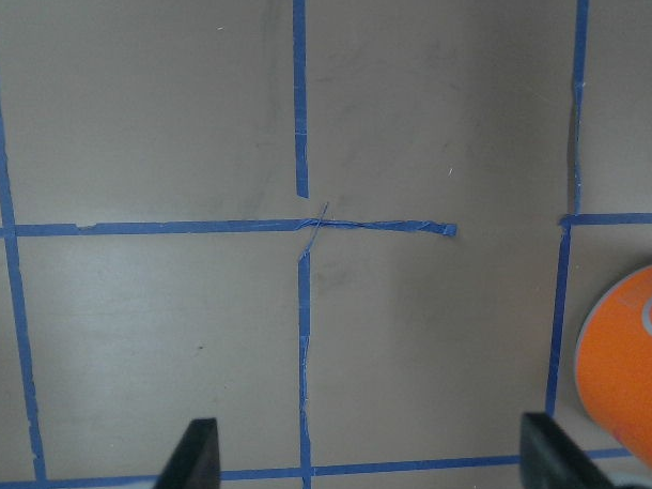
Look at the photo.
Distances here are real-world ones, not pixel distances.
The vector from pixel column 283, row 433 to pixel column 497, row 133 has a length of 13.0 inches.
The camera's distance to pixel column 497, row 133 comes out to 16.7 inches.
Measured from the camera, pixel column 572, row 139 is 16.9 inches away.
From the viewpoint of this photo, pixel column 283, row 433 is 18.1 inches away.
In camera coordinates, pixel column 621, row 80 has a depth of 16.7 inches.
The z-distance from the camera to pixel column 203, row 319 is 17.1 inches.
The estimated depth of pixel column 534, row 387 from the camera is 18.5 inches.
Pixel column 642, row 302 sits 15.8 inches from the camera.
